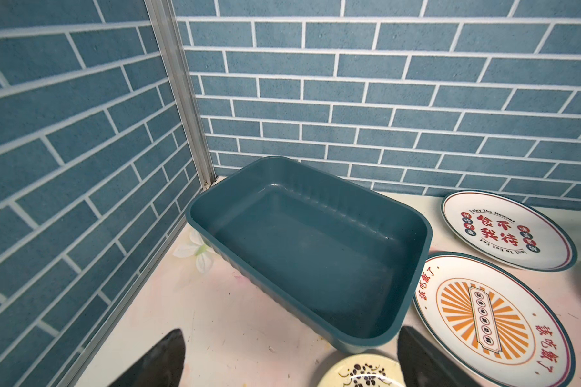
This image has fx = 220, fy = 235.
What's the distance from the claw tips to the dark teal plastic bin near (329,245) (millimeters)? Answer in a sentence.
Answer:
Right now, the dark teal plastic bin near (329,245) is 309 mm from the gripper tips.
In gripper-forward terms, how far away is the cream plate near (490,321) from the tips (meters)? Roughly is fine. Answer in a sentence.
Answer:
The remaining forward travel before the fingers are even with the cream plate near (490,321) is 0.14 m.
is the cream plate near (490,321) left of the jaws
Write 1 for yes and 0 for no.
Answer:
0
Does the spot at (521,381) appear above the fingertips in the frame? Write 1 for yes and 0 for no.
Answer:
0.
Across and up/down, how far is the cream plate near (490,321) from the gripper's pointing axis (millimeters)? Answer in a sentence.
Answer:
It's 286 mm to the right and 177 mm down in the gripper's frame.
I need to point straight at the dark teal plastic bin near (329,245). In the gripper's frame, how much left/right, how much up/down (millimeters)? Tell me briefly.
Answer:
It's 76 mm to the right and 140 mm down.
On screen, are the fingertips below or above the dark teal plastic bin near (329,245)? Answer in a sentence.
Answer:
The fingertips appear below the dark teal plastic bin near (329,245) in the shot.
